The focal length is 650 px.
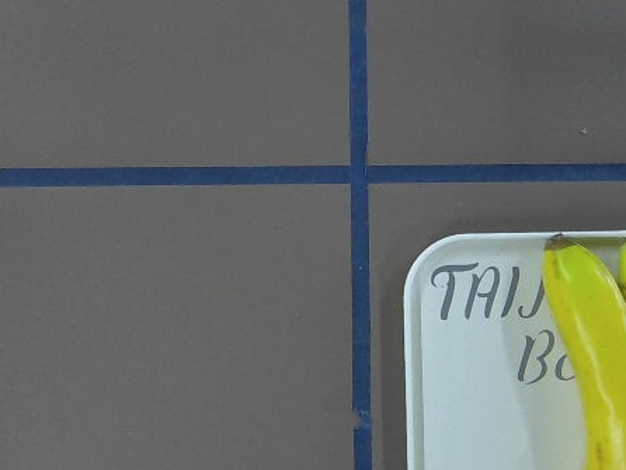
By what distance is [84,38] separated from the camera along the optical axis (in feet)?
1.162

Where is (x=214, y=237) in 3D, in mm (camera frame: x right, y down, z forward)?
(-54, 1, 361)

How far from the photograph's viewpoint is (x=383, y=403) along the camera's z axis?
14.43 inches

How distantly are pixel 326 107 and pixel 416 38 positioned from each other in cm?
6.3

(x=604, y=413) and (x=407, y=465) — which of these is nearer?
(x=604, y=413)

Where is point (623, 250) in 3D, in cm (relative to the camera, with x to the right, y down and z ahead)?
(17.0, 0.8, 35.3)

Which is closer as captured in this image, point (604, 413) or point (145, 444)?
point (604, 413)

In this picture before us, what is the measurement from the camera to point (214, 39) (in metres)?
0.356

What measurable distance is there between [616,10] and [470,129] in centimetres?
10.8

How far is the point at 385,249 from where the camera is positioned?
36.4 centimetres

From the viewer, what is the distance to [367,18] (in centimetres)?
35.8

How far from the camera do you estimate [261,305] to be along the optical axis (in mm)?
363

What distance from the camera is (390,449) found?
14.47 inches

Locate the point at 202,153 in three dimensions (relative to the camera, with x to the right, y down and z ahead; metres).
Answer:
(-0.060, -0.045, 0.359)

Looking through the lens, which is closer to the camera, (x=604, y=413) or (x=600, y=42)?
(x=604, y=413)

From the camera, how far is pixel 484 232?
366 mm

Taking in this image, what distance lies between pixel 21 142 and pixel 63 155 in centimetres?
2.3

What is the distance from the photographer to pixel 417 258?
35.4cm

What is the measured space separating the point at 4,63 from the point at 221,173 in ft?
0.427

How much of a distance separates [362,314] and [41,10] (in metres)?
0.241
